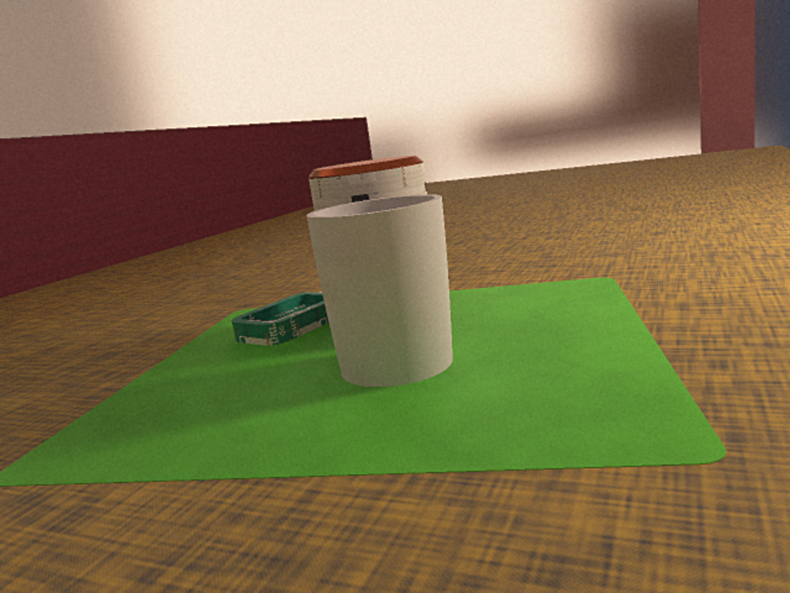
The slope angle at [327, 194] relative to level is 90°.
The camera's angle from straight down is 76°.
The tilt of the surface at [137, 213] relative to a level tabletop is 90°.
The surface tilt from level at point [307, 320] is 90°.
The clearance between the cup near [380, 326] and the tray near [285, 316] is 72mm.
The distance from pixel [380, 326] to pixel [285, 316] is 137mm.
